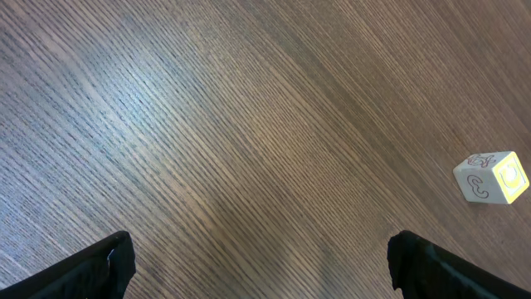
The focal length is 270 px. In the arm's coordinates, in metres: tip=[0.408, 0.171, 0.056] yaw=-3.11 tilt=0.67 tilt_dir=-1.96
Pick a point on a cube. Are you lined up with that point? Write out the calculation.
Cube: pixel (493, 182)
Going straight down, the gripper lands at: (229, 222)
Error right in the picture ≈ 0.189 m
Error up in the picture ≈ 0.026 m
Picture right, in the arm's axes = (cos(yaw), sin(yaw)) = (cos(-3.11), sin(-3.11)) = (-1.000, -0.032)
Picture up, in the arm's axes = (-sin(yaw), cos(yaw)) = (0.032, -1.000)
Move = error right * picture right + error up * picture up = 0.189 * (-1.000, -0.032) + 0.026 * (0.032, -1.000) = (-0.188, -0.032) m
Target = tip + move = (0.408, 0.171) + (-0.188, -0.032) = (0.220, 0.139) m
Length of the move = sqrt((-0.188)^2 + (-0.032)^2) = 0.191 m
Lined up (within 0.02 m)? 0.191 >= 0.02, so no
